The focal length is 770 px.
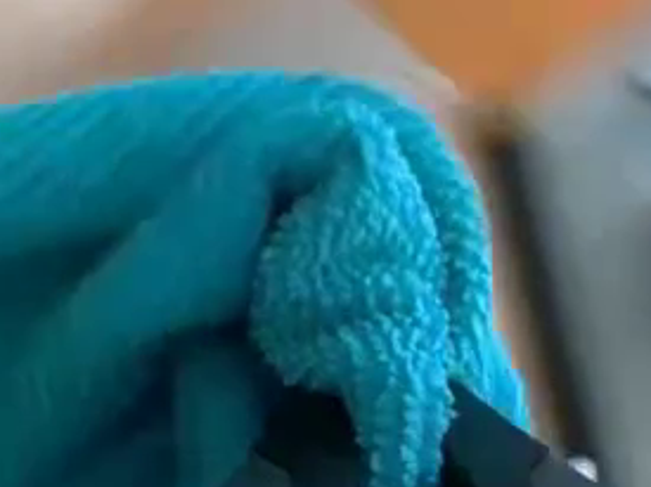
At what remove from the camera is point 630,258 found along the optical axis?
2397 millimetres

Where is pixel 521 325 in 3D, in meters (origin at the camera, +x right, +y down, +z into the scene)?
(0.087, 0.037, 0.342)

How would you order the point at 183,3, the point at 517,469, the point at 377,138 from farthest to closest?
the point at 183,3 → the point at 377,138 → the point at 517,469

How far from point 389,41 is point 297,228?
0.227 feet

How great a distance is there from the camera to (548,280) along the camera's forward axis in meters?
0.351

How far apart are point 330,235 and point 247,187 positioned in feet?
0.044

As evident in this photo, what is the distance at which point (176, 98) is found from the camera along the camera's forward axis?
0.102 meters

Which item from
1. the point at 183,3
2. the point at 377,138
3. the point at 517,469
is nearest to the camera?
the point at 517,469

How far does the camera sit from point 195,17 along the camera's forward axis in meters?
0.164

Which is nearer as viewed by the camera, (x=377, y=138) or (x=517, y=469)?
(x=517, y=469)

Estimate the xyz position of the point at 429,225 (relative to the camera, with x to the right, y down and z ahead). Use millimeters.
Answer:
(13, -2, 93)

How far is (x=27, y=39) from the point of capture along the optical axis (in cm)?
23.2

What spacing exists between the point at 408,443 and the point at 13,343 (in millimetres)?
68

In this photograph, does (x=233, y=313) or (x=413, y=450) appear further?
(x=233, y=313)

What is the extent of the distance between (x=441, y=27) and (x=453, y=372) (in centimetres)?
7.8

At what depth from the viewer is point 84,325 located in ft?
0.340

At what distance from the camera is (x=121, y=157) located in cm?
10.1

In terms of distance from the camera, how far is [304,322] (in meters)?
0.088

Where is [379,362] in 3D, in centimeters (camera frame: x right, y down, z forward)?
(0.6, 1.3, 8.1)

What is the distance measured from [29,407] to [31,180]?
33 millimetres

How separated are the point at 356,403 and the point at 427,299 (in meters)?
0.016

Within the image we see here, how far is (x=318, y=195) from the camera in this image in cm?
9.4

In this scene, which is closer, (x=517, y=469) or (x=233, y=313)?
(x=517, y=469)
